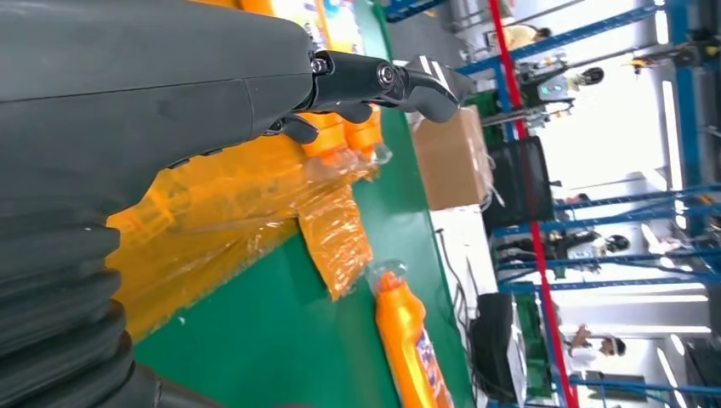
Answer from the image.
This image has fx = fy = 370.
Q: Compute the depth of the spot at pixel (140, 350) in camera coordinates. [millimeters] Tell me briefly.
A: From the viewpoint of this photo, the spot at pixel (140, 350) is 248 millimetres away.
